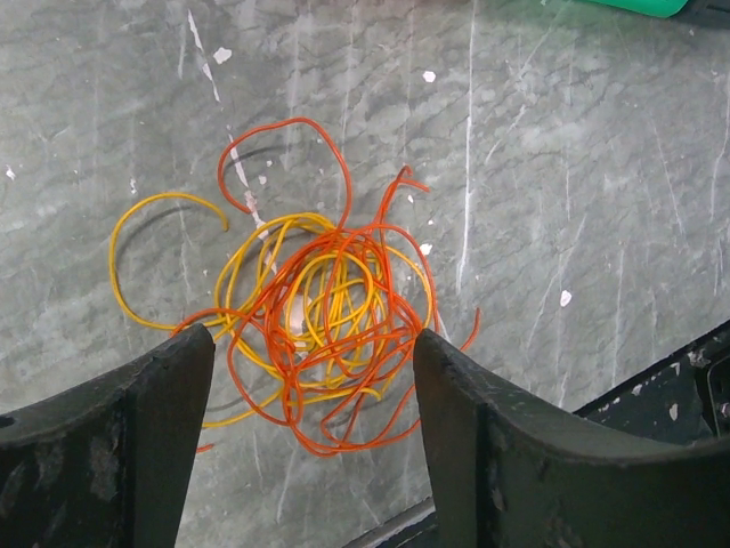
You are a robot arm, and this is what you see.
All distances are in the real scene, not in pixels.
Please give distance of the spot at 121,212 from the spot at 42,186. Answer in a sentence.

The distance separating the spot at 121,212 and the spot at 42,186 is roughly 0.032 metres.

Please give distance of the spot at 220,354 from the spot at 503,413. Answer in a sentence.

The distance separating the spot at 220,354 and the spot at 503,413 is roughly 0.172 metres.

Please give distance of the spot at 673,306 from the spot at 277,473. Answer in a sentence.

The distance separating the spot at 673,306 and the spot at 277,473 is roughly 0.298 metres.

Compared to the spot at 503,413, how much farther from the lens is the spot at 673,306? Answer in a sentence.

The distance from the camera to the spot at 673,306 exceeds that to the spot at 503,413 by 0.278 metres.

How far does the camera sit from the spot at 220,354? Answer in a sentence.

The spot at 220,354 lies at roughly 0.229 metres from the camera.

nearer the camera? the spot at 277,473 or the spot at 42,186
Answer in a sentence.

Between the spot at 277,473 and the spot at 42,186, the one that comes first in depth is the spot at 42,186.

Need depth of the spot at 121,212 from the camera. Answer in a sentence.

From the lens, the spot at 121,212 is about 0.209 metres away.

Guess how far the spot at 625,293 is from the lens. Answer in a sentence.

The image puts the spot at 625,293 at a depth of 0.341 metres.

